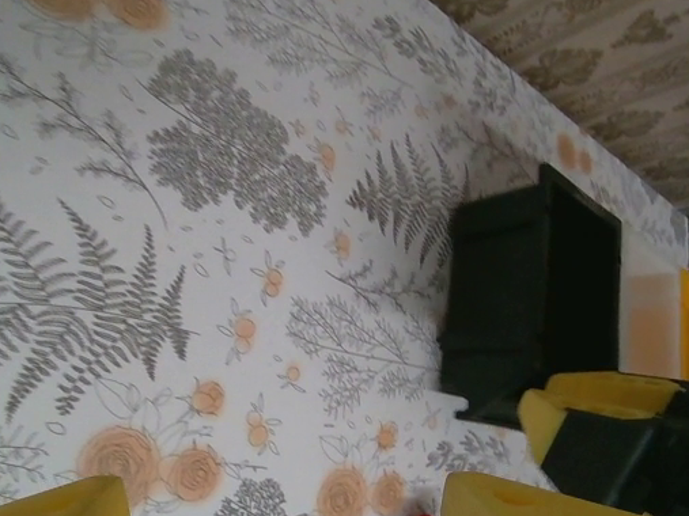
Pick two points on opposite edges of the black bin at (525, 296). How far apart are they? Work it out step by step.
True span: about 13.3 cm
Edges: (449, 296), (620, 296)
Span in the image = 620 - 449 = 171 px
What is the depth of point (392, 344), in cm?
36.8
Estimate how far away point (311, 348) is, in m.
0.327
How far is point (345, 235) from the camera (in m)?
0.351
